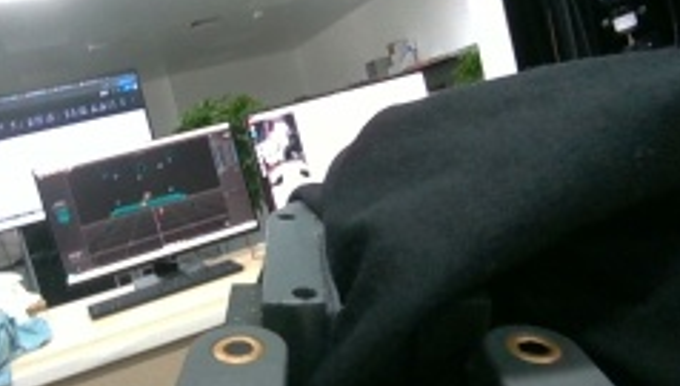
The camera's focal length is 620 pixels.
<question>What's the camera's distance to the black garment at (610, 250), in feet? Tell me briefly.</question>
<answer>Estimated at 0.3ft.</answer>
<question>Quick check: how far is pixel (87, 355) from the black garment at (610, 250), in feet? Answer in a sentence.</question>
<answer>I get 4.9ft.</answer>
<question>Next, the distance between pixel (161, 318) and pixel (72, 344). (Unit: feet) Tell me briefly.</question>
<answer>~0.7ft</answer>
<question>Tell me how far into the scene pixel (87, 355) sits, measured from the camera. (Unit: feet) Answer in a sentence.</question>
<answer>Its depth is about 4.5ft.</answer>
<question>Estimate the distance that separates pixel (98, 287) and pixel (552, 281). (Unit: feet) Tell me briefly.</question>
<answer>6.4ft</answer>
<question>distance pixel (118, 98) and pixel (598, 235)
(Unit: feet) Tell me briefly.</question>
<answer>Looks like 16.3ft.</answer>
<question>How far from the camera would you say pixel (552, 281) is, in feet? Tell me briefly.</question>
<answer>Looks like 0.3ft.</answer>
